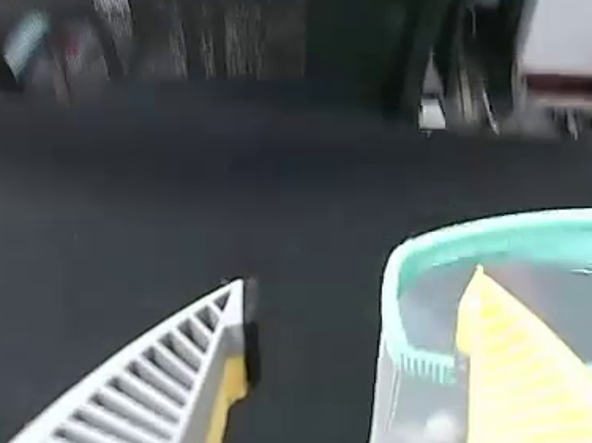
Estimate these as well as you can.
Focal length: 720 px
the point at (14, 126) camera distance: 51 centimetres
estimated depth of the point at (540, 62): 202 centimetres
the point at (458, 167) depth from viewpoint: 50 centimetres
